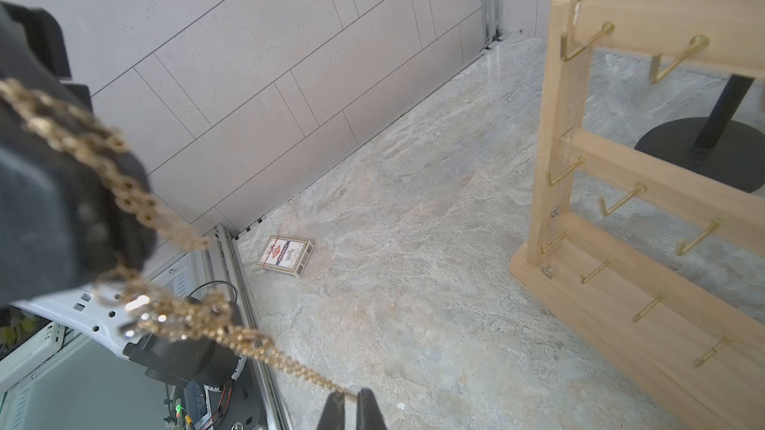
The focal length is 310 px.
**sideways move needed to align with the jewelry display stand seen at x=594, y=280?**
21.6 centimeters right

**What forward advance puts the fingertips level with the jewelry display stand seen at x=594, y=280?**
16.5 centimeters

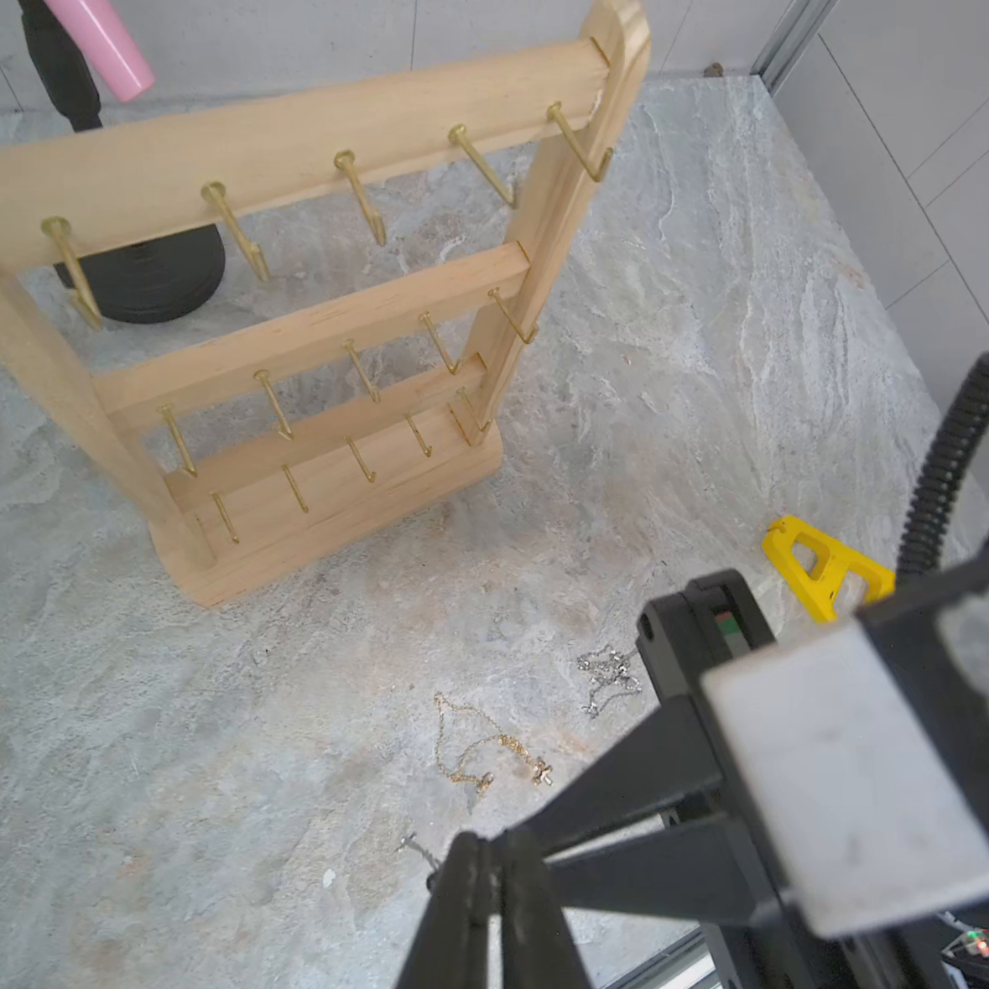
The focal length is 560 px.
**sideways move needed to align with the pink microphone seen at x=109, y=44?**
18.0 centimeters left

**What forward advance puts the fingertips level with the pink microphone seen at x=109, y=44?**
26.7 centimeters

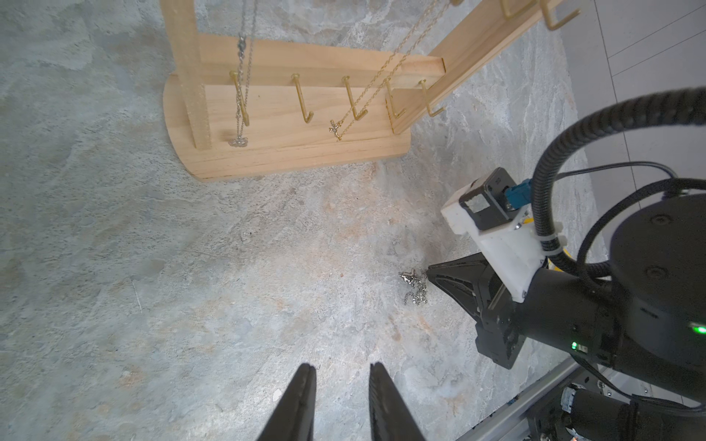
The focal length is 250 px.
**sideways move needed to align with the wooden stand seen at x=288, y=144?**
5.2 centimeters left

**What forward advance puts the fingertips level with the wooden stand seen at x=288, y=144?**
18.1 centimeters

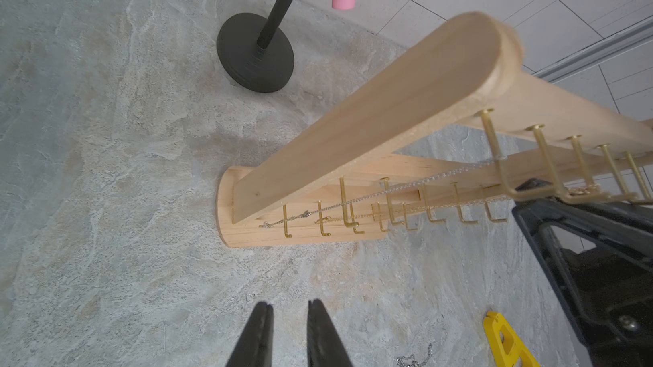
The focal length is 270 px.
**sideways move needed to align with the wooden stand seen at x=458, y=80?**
5.0 centimeters right

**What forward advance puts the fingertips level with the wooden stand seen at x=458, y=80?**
1.9 centimeters

